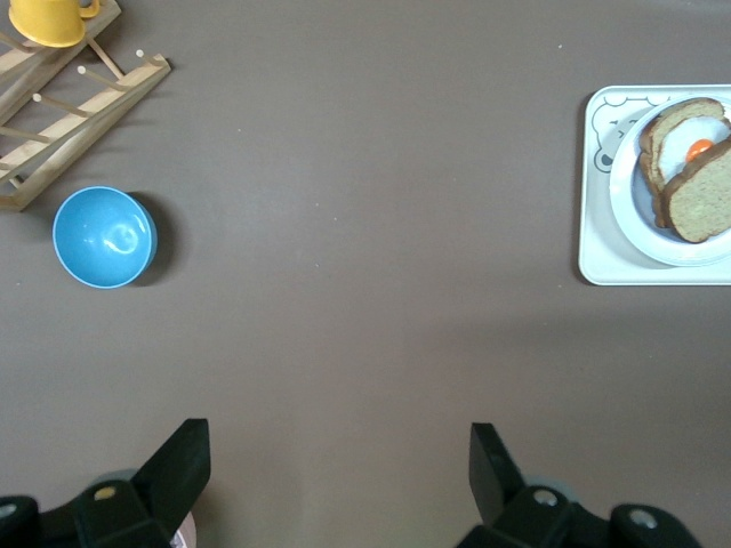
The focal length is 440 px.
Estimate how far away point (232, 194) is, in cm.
62.3
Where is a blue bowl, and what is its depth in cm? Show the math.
Location: (105, 233)
Edges: (69, 270), (137, 202)
Apparent span = sqrt((137 - 69)**2 + (270 - 202)**2) = 96 px
True span ~ 13.3 cm
Depth = focal length * true span / apparent span = 440 * 13.3 / 96 = 61.0 cm
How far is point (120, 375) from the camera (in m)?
0.657
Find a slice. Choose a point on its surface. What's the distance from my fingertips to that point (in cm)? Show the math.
Where the fingertips would meet: at (341, 446), depth ~ 16.4 cm
Slice: at (697, 200), depth ~ 54.6 cm
Ahead = object depth - fingertip depth = 54.6 - 16.4 = 38.2 cm
Right of the fingertips ~ 41.9 cm
Down from the fingertips ~ -16.0 cm
Straight-line distance = sqrt(ahead**2 + right**2 + down**2) = sqrt(38.2**2 + 41.9**2 + (-16.0)**2) = 58.9 cm
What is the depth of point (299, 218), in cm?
62.3
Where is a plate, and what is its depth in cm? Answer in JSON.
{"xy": [631, 196], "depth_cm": 60.2}
